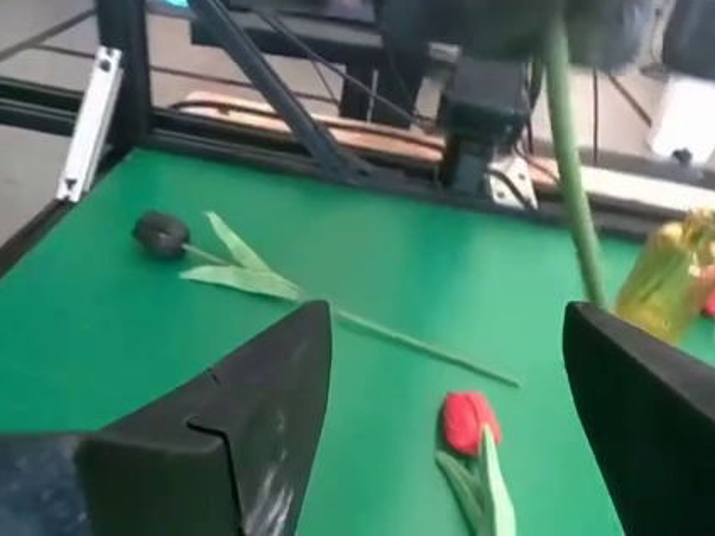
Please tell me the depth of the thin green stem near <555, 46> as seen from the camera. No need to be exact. Judging by eye, the thin green stem near <555, 46> is 0.14 m from the camera.
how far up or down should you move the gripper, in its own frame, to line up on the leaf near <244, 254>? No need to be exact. In gripper coordinates, the vertical correction needed to align with the leaf near <244, 254> is 0.12 m down.
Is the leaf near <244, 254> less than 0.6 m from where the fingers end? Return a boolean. true
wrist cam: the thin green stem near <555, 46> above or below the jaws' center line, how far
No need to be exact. In the gripper's frame, the thin green stem near <555, 46>'s up/down displacement from the approach line is 0.05 m up.
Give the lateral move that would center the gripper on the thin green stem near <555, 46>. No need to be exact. The lateral offset of the thin green stem near <555, 46> from the gripper fingertips is 0.03 m right.
